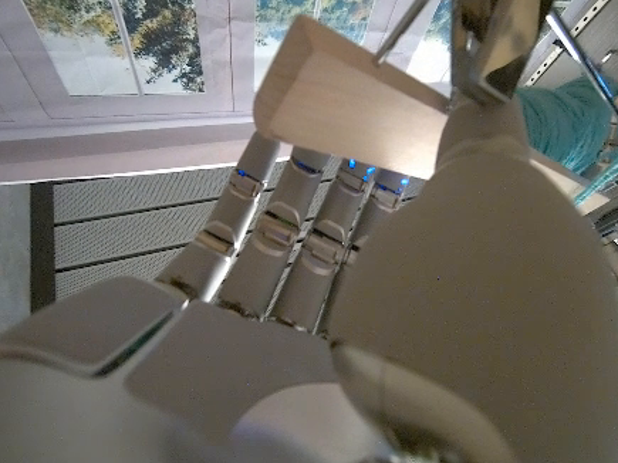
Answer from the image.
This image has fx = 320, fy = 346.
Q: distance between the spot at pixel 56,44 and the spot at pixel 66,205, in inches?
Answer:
44.0 inches
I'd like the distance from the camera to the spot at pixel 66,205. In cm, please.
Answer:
143.4 centimeters
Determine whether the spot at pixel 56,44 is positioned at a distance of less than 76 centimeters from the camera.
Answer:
Yes
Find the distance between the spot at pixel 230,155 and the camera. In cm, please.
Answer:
84.7 centimeters
